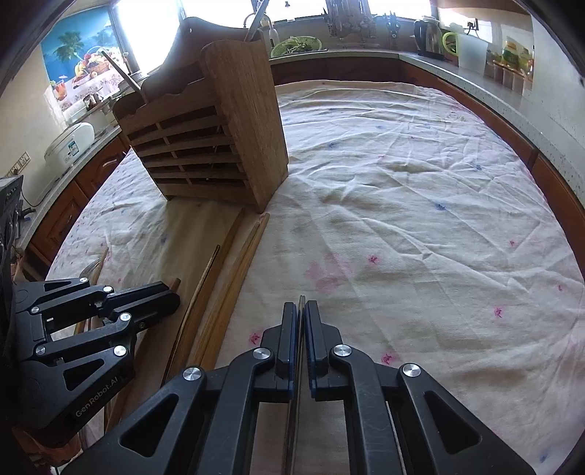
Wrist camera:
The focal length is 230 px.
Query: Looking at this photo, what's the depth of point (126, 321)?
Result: 96 millimeters.
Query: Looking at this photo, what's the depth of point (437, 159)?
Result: 189 millimeters.
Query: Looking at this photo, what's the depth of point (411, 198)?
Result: 163 millimeters.
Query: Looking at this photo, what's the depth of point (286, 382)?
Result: 69 millimeters.
